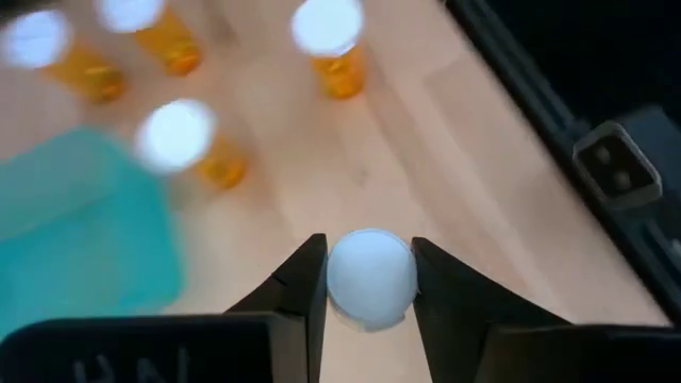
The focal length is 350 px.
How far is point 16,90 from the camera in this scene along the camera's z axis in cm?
33.7

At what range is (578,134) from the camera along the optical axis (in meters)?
0.236

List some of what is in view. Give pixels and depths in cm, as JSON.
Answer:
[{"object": "held bottle", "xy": [370, 278], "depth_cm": 9.4}]

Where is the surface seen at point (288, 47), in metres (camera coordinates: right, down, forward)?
(-0.048, -0.130, 0.301)

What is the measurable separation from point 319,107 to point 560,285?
0.213 metres

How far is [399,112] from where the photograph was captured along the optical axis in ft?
0.879

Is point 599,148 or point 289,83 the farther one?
point 289,83

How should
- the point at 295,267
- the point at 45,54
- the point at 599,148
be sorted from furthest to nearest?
the point at 45,54
the point at 599,148
the point at 295,267

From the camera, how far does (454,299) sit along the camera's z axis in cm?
6.9

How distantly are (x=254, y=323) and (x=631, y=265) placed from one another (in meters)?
0.264

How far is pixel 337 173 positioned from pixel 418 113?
7.8cm

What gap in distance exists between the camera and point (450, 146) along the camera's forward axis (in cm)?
25.4

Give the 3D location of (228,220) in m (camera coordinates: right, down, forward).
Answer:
(-0.089, 0.019, 0.265)

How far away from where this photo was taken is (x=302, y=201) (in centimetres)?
26.0

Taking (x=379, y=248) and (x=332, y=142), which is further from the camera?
(x=332, y=142)

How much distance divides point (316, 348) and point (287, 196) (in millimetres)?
202

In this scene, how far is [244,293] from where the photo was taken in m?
0.249

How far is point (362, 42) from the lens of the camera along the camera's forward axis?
0.290 meters
